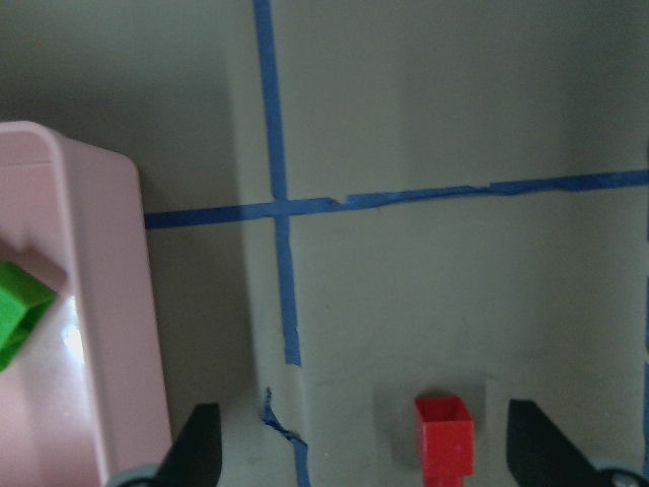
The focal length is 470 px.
Query: In a copy of this image mirrored left-to-right, is the green brick at (25, 298) to the left or right of the red block at (444, 421)? Format: JSON
Result: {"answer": "right"}
Query: Coming at the red block at (444, 421) from the side opposite the gripper: is that from the right or left in the image? Format: JSON
Result: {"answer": "right"}
Query: When adding a border on one side to centre the green brick at (25, 298), which side gets the border, right or left? Format: JSON
Result: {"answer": "left"}
Query: With y pointing up, when moving the mouse from the red block at (444, 421) to the green brick at (25, 298), is the vertical offset positive or negative? Format: JSON
Result: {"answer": "positive"}
